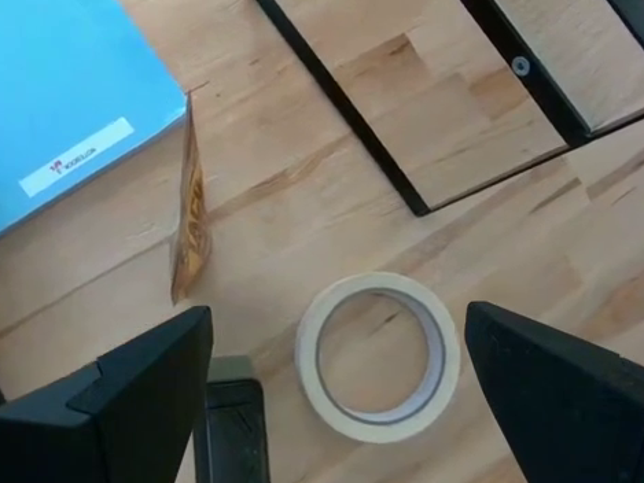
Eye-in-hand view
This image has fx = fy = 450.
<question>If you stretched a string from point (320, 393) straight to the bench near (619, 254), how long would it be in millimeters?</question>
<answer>240</answer>
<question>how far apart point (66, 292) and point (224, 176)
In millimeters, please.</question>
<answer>119</answer>
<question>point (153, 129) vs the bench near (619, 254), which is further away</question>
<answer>bench near (619, 254)</answer>
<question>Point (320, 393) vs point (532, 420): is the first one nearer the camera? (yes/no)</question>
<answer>no</answer>
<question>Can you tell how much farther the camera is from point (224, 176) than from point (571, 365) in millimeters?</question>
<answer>210</answer>
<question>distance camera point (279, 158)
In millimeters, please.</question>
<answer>291</answer>
